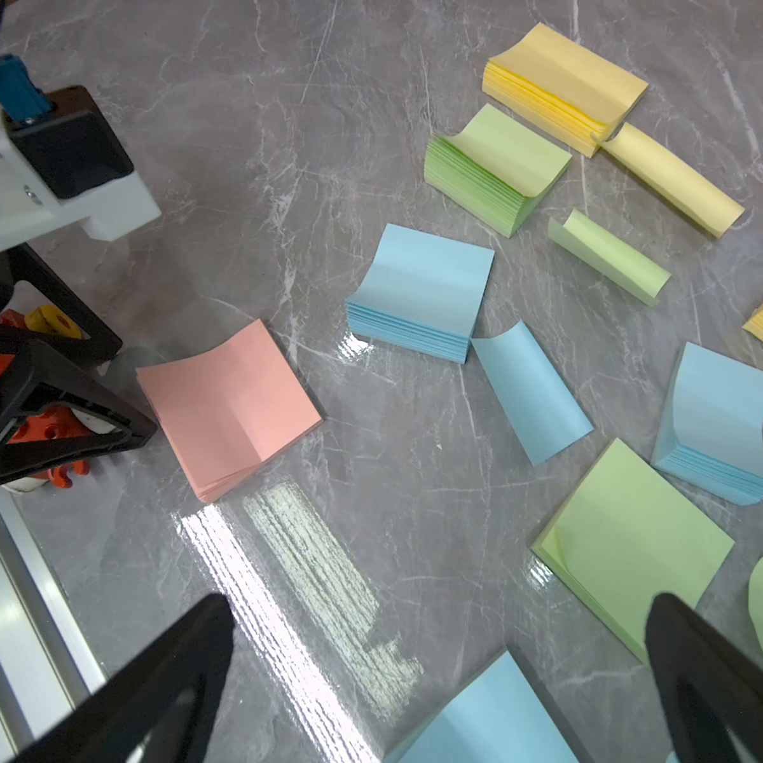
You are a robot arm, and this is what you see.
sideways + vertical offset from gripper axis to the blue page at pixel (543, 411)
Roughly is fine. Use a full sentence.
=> The in-plane displacement from the gripper axis to the blue page at pixel (543, 411) amounts to 6 cm right and 5 cm down.
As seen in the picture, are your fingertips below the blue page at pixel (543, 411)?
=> Yes.
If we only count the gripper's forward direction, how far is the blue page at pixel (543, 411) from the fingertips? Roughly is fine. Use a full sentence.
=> To be level with the blue page at pixel (543, 411), the gripper must still advance 16 cm.
